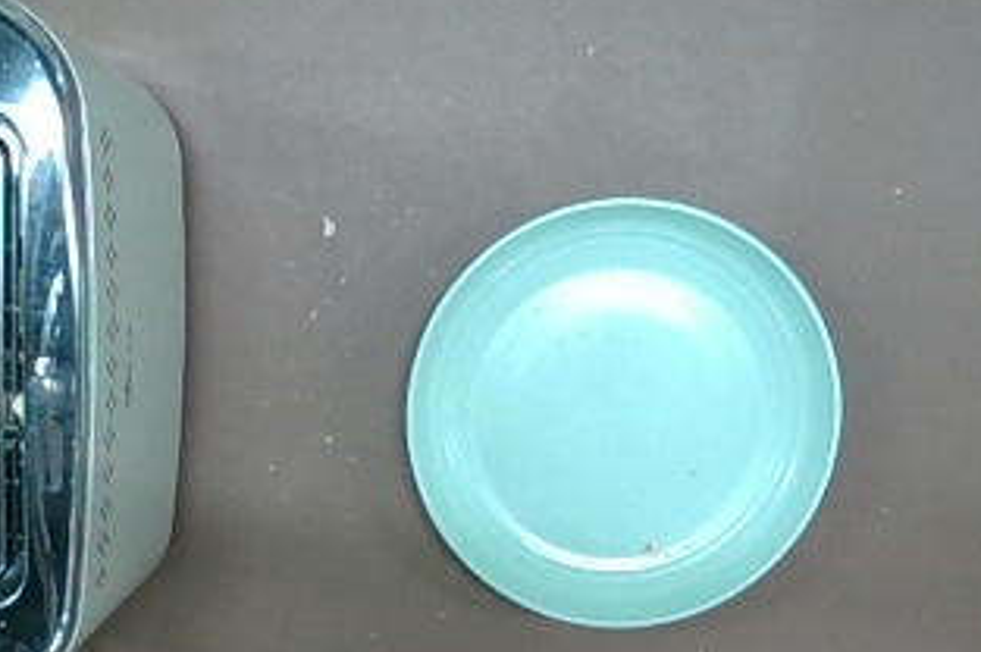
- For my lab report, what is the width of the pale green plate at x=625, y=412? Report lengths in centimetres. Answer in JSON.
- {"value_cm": 19.7}
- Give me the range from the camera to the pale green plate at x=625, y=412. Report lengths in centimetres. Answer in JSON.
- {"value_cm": 57.4}
